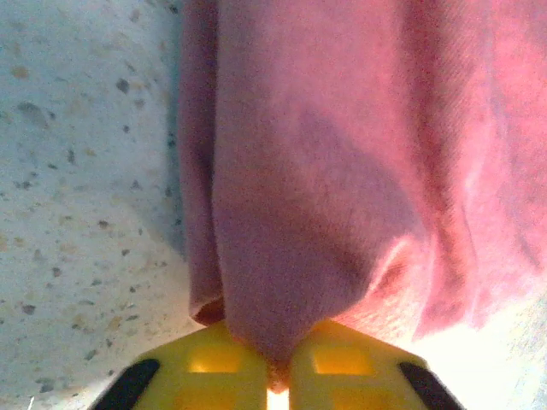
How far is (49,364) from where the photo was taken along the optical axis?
0.249 feet

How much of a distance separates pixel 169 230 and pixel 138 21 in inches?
1.79

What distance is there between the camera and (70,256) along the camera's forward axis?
7.2 cm

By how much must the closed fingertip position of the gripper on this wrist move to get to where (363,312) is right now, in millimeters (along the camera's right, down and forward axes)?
(29, 2, 18)

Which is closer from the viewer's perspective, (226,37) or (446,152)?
(226,37)

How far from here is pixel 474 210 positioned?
0.422ft

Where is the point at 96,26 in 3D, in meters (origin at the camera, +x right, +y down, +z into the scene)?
(-0.034, -0.034, 0.062)

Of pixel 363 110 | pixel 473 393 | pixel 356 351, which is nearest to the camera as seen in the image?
pixel 356 351

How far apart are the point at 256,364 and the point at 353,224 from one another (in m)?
0.04

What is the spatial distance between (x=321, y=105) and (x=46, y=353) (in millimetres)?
86

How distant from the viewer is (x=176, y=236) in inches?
3.26

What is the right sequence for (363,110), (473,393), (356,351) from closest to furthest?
(356,351) → (363,110) → (473,393)

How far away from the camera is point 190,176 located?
0.08 m

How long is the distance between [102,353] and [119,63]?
6.8 cm

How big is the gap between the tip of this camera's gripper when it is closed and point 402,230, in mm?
46

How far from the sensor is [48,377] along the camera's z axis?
77 mm

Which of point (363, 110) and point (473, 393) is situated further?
point (473, 393)

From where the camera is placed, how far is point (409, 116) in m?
0.10

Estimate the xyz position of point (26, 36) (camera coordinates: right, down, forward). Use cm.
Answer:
(-4.3, -2.9, 5.8)

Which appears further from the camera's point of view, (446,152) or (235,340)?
(446,152)

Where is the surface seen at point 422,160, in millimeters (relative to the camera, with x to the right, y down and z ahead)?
(48, -14, 107)

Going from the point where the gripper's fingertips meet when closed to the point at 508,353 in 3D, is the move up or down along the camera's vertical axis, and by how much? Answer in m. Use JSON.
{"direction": "down", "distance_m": 0.075}

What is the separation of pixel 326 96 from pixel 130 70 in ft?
0.15

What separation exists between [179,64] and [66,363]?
74mm

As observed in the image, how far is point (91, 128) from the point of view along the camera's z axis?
6.7cm

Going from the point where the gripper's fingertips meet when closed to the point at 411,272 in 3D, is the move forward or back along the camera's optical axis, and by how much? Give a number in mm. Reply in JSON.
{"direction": "forward", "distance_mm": 19}

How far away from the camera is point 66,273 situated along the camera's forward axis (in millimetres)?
72
